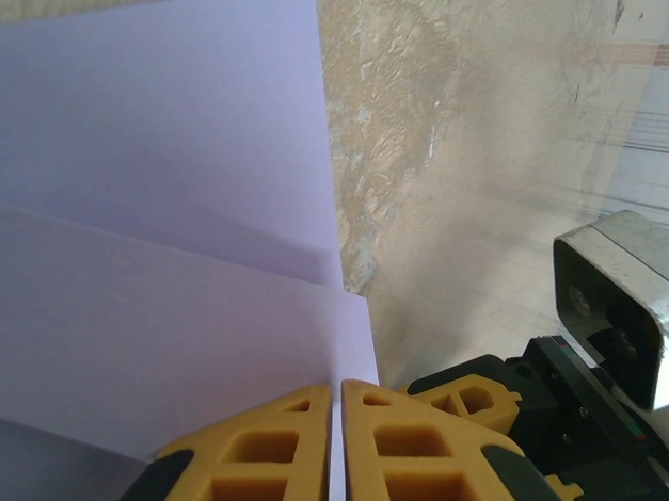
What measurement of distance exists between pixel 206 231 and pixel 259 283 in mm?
13

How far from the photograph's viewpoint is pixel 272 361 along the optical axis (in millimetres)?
80

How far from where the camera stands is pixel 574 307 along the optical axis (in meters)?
0.132

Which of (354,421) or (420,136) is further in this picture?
(420,136)

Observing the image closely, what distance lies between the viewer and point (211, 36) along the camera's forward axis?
0.199ft

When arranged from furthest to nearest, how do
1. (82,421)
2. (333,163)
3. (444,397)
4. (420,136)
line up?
1. (444,397)
2. (420,136)
3. (333,163)
4. (82,421)

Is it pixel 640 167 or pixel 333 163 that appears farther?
pixel 640 167

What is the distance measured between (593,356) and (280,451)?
11.1 centimetres

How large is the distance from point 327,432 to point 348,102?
6.6 centimetres

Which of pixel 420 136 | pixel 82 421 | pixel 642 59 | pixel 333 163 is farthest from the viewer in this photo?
pixel 642 59

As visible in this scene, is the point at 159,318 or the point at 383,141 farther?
the point at 383,141

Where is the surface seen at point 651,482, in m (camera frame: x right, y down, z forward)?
(0.090, 0.066, 0.119)

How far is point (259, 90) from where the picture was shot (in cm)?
7.0

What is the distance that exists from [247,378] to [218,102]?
0.048 meters

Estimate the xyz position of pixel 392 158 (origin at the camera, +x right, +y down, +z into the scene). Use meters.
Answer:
(0.015, -0.025, 0.111)

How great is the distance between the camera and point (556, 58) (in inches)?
7.72

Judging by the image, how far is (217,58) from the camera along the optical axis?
0.205 ft

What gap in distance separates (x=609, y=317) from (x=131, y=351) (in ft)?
0.388

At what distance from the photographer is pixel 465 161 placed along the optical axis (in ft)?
0.492

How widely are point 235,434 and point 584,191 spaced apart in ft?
1.387

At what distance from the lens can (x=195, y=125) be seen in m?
0.063

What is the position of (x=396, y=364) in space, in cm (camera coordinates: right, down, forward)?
(2.4, 4.3, 15.9)

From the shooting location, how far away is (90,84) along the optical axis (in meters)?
0.050
